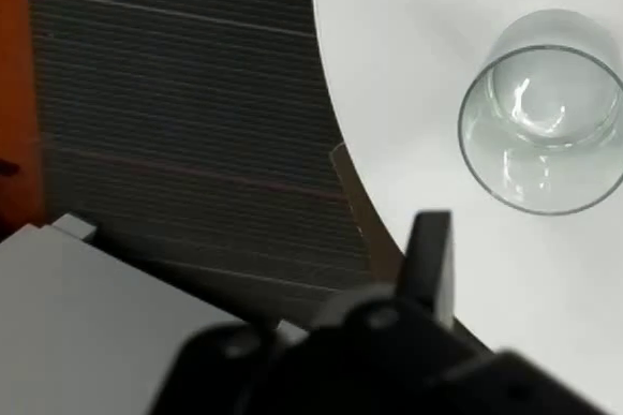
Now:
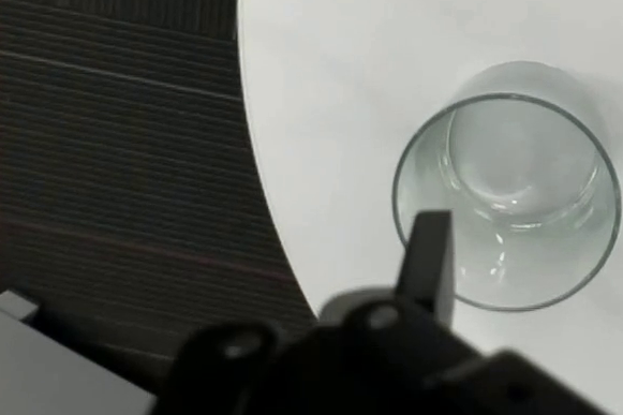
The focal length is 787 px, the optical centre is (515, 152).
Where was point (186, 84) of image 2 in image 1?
[220, 16]
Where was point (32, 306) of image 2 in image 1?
[91, 227]
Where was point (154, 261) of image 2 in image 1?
[200, 182]
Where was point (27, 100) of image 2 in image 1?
[70, 36]
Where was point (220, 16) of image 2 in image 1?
out of view
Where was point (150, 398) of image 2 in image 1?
[206, 305]
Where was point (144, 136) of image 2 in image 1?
[182, 67]
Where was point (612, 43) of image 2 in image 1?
out of view
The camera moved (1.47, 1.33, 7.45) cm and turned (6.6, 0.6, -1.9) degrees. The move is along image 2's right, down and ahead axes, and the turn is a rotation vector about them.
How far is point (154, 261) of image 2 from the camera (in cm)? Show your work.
Match in image 1: (200, 182)
Lens distortion: small
Without the rotation = (200, 182) rotated by (-6.6, -0.6, 1.9) degrees = (185, 263)
Parallax in x = 185 - 154 = 31 px
Pixels from centre = 185 - 515 = -330 px
Depth = (focal length * move right - pixels from centre * move ahead) / parallax = (787 * 1.47 - (-330) * 7.45) / 31 = (1156.89 - (-2458.5)) / 31 = 3615.39 / 31 = 116.6 cm
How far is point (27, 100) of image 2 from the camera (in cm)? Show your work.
Match in image 1: (70, 36)
Lens distortion: small
Without the rotation = (70, 36) rotated by (-6.6, -0.6, 1.9) degrees = (67, 112)
Parallax in x = 67 - 27 = 40 px
Pixels from centre = 67 - 515 = -448 px
Depth = (focal length * move right - pixels from centre * move ahead) / parallax = (787 * 1.47 - (-448) * 7.45) / 40 = (1156.89 - (-3337.6)) / 40 = 4494.49 / 40 = 112.4 cm
